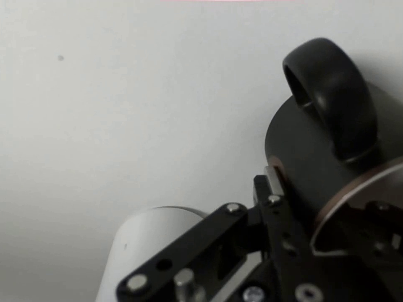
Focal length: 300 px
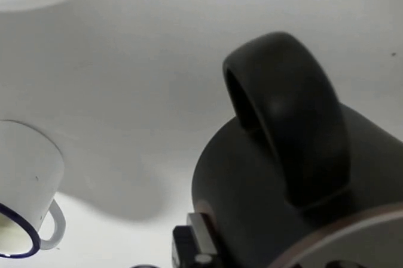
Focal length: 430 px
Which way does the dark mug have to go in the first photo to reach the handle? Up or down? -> up
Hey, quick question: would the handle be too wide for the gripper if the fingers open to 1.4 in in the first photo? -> No.
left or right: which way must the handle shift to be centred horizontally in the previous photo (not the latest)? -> left
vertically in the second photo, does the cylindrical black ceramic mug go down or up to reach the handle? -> up
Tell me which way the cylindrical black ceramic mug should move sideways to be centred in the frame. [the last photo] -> left
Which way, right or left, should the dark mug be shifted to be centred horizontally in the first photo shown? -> left
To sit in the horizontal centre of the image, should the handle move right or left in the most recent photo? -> left
